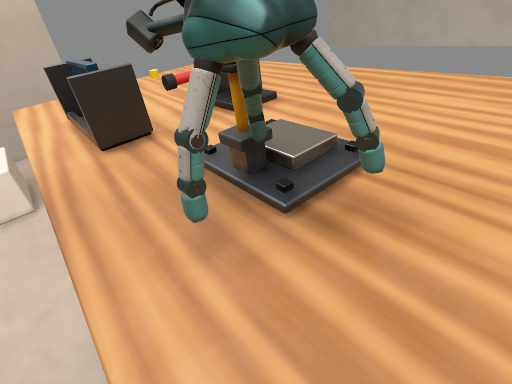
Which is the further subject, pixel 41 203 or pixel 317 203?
pixel 41 203

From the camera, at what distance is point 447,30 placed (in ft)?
14.833

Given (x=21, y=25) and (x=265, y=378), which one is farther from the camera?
(x=21, y=25)

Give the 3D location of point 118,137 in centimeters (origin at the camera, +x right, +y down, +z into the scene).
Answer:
(-26.6, -10.6, 58.6)

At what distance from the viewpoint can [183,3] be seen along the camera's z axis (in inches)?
8.48

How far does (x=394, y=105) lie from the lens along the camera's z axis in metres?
0.582

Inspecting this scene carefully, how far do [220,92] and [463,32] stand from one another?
5176 mm

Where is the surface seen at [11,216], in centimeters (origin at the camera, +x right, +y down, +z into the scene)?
(-157.8, 15.8, 194.9)

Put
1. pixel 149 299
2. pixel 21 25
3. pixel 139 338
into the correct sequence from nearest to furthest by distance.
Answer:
1. pixel 139 338
2. pixel 149 299
3. pixel 21 25

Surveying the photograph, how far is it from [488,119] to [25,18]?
342.5cm

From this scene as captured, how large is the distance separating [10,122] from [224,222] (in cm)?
333.4

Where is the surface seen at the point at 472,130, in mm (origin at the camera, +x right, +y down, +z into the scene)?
(323, -92, 450)

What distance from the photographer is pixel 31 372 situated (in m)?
1.060

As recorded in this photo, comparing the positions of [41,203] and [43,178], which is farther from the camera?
[41,203]

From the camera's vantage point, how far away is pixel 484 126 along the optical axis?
45.6 centimetres

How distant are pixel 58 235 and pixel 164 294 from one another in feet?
0.629

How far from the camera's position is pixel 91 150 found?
601 mm

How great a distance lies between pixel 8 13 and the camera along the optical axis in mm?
2504

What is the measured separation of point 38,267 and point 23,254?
198mm

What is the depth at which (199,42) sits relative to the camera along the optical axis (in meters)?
0.189

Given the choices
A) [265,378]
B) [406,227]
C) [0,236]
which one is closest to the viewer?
[265,378]

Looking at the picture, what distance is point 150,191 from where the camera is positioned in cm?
42.7
